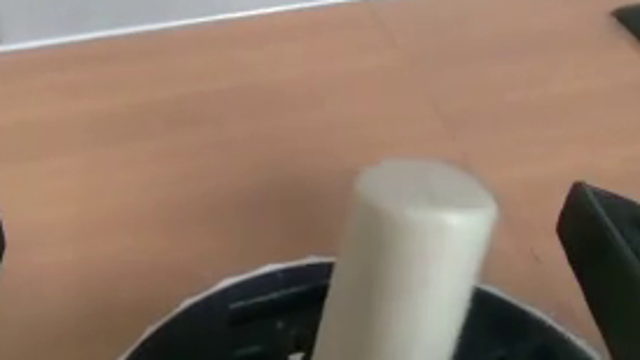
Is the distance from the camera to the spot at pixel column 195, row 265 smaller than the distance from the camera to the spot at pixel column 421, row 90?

Yes.

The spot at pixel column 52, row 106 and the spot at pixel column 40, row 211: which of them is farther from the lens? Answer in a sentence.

Out of the spot at pixel column 52, row 106 and the spot at pixel column 40, row 211, the one further from the camera is the spot at pixel column 52, row 106.

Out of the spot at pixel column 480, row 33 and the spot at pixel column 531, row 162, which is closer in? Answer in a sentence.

Of the two, the spot at pixel column 480, row 33 and the spot at pixel column 531, row 162, the one nearest the camera is the spot at pixel column 531, row 162.

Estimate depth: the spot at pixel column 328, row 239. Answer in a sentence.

The depth of the spot at pixel column 328, row 239 is 47.3 centimeters.

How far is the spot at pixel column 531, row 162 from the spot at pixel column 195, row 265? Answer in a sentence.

Taking depth into account, the spot at pixel column 531, row 162 and the spot at pixel column 195, row 265 are 24.5 centimeters apart.

